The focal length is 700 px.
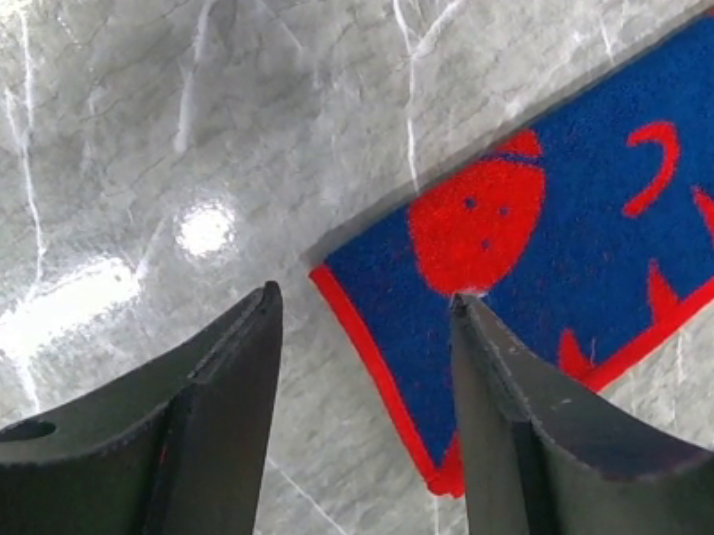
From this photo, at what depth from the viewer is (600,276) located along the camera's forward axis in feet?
0.95

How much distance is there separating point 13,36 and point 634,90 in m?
0.22

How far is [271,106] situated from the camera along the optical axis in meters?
0.23

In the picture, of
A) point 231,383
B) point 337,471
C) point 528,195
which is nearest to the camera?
point 231,383

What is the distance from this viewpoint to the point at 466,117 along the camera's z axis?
0.25m

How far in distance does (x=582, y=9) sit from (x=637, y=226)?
0.09 meters

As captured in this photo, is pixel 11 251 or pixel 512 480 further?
pixel 11 251

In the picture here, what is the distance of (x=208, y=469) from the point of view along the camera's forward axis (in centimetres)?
9.7

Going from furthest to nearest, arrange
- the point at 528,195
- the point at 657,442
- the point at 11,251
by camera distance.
the point at 528,195
the point at 11,251
the point at 657,442

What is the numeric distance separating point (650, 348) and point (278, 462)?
172 millimetres

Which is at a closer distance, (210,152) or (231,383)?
(231,383)

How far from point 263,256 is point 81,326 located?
62 millimetres

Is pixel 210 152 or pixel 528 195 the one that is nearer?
pixel 210 152

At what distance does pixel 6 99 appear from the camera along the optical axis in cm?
20.0

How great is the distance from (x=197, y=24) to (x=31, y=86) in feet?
0.17

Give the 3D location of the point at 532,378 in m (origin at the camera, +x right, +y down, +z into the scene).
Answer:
(0.024, 0.015, 0.097)

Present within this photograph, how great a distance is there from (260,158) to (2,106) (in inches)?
2.98

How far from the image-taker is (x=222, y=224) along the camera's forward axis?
234mm

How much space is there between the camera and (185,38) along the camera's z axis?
0.685ft

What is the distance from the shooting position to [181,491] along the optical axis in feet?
0.28

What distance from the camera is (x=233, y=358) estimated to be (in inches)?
4.25

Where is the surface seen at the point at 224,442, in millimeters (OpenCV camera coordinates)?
(-19, 25, 105)

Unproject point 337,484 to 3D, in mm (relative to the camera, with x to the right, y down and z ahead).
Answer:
(-8, 87, 290)
